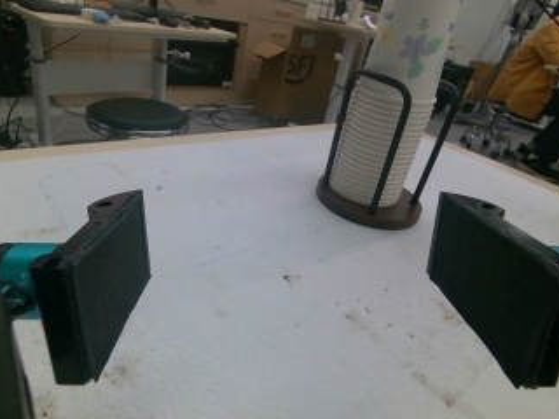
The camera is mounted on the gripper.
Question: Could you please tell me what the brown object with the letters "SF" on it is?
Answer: A cardboard box.

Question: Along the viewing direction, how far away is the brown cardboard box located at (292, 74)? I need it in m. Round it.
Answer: 2.7

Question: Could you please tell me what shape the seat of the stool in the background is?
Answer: The seat of the stool is round.

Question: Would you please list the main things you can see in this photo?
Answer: I can see two dark gripper fingers, a white tabletop, a stack of paper cups in a holder, a stool, a cardboard box, desks and a person in the background.

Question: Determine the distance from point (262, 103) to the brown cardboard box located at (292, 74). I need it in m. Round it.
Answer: 0.3

